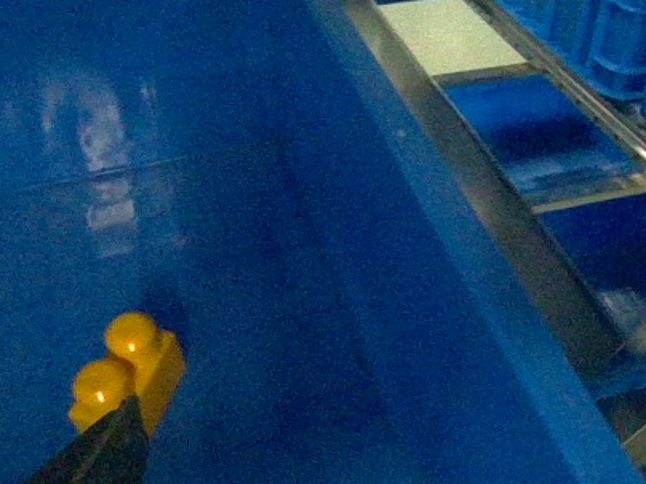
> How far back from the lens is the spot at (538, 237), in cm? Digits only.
43.1
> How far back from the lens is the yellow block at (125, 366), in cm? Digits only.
33.5
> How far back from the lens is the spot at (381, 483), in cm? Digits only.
33.2
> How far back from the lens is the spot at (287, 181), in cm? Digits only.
50.2
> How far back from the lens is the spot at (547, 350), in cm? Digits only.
19.7
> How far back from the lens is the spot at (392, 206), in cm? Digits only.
28.0
